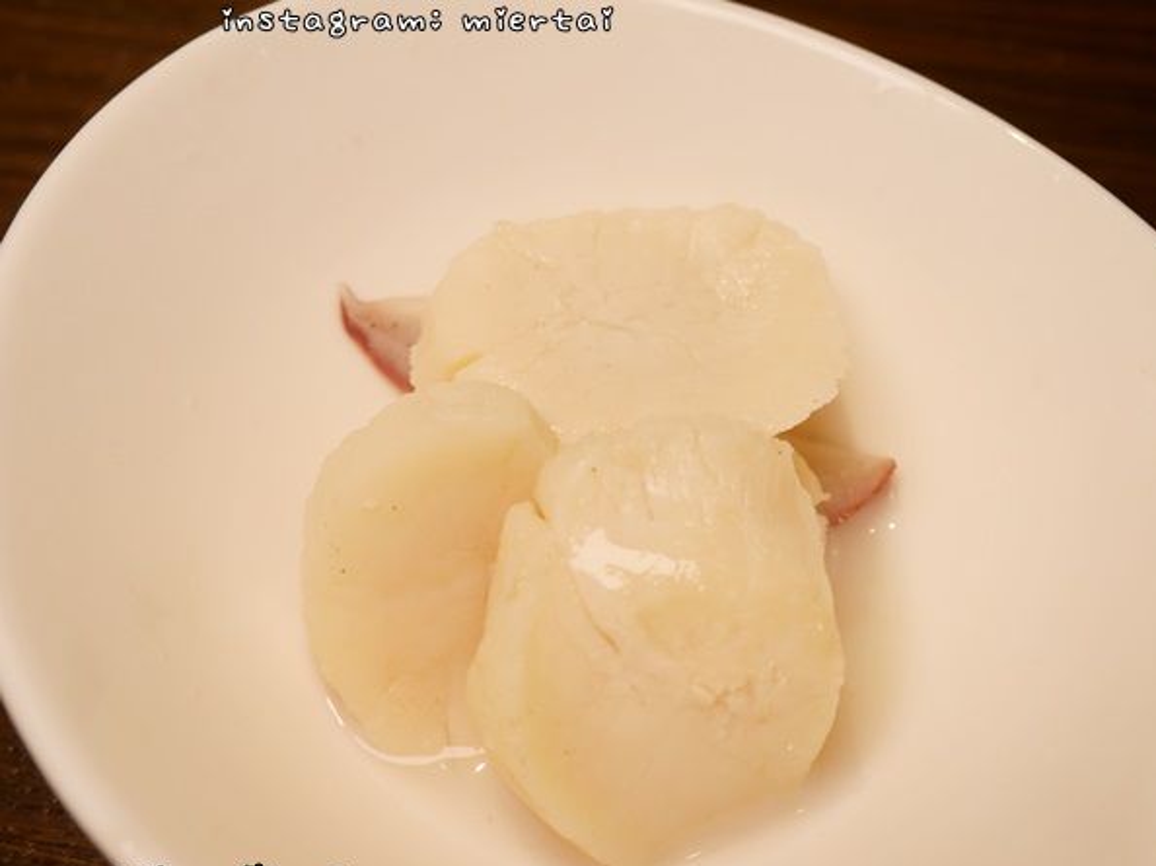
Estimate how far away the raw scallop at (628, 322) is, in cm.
19.6
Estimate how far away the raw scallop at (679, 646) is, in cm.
17.6
